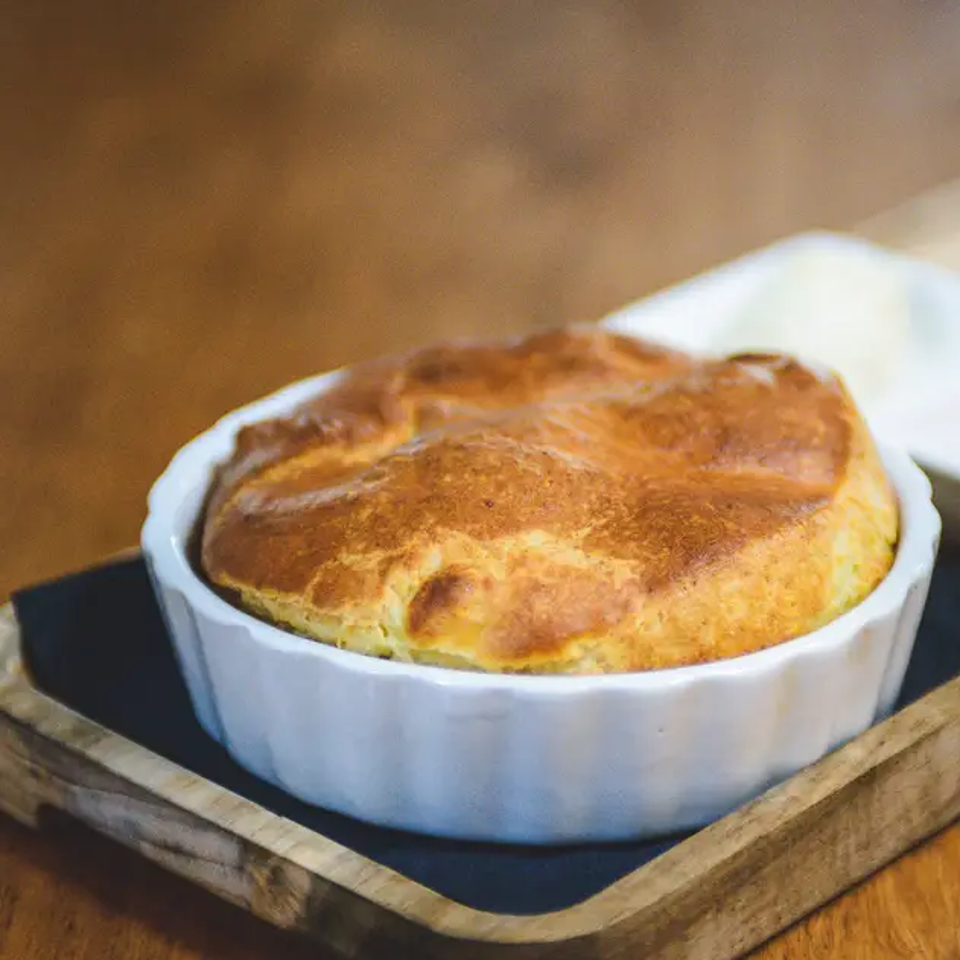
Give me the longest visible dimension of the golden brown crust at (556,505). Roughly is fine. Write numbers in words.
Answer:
eleven centimetres
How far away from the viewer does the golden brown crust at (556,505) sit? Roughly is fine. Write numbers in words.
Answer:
thirty-seven centimetres
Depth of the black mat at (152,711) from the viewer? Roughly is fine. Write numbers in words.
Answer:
thirty-nine centimetres
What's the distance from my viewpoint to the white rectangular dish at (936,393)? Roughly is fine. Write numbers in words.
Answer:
fifty-one centimetres
